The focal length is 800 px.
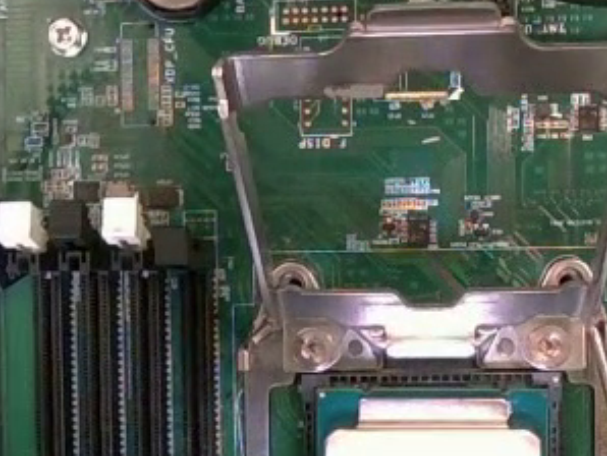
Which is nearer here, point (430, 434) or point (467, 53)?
point (467, 53)

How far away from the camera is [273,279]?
16.6cm

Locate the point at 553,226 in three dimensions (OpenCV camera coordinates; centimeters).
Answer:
(5.1, 0.0, 16.1)

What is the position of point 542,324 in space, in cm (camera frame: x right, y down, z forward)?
(4.7, 1.9, 15.4)

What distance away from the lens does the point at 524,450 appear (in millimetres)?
150

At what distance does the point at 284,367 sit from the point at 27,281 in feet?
0.189

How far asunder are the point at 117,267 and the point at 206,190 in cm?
2.6

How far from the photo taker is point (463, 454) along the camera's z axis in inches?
5.98

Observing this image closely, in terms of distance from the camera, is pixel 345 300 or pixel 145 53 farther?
pixel 145 53

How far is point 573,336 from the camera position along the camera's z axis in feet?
0.504

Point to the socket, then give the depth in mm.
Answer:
(418, 379), 159 mm

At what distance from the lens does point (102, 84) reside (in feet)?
0.579

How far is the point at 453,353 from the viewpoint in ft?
0.511

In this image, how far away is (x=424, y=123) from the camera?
0.545 ft

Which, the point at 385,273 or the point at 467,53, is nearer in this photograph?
the point at 467,53

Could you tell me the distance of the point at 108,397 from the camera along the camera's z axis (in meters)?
0.168

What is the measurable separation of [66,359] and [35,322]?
0.40 inches
